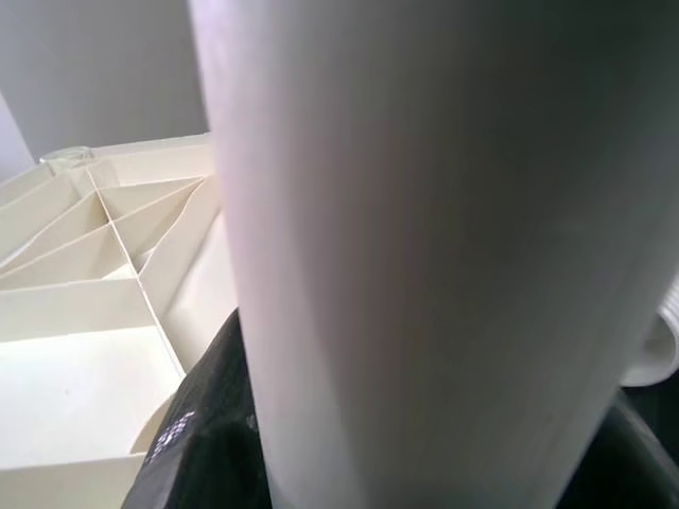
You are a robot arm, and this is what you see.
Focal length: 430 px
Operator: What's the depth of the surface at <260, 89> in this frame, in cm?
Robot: Around 4.6 cm.
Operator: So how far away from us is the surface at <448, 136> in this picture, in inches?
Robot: Around 1.7 in.
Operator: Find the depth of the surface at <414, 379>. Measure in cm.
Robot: Around 5.3 cm.
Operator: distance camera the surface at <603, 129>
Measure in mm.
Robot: Around 42 mm.
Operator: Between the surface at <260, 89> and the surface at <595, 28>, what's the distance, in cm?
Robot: Around 3.2 cm.
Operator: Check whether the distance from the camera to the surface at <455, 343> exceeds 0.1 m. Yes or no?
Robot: No.
